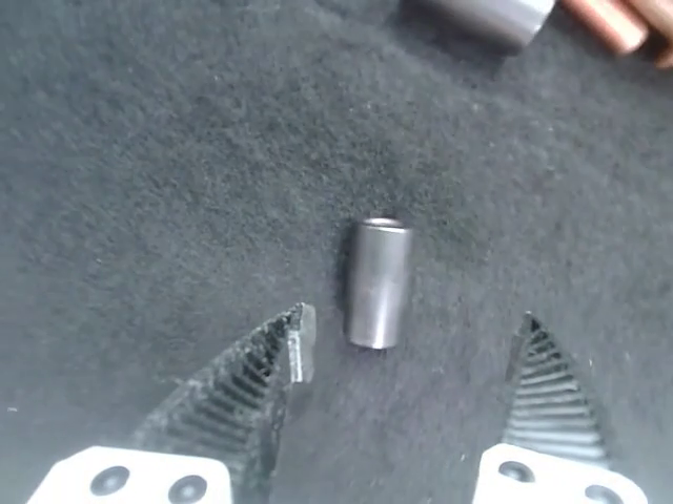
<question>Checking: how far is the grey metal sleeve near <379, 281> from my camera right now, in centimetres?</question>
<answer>14.7 centimetres</answer>
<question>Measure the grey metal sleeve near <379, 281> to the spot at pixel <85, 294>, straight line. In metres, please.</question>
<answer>0.093 metres</answer>
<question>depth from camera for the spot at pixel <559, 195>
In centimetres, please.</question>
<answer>14.1 centimetres</answer>
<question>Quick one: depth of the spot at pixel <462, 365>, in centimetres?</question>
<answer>15.2 centimetres</answer>
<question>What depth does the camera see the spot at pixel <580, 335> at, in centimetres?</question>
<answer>15.0 centimetres</answer>
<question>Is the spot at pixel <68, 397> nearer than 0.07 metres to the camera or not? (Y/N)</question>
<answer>N</answer>
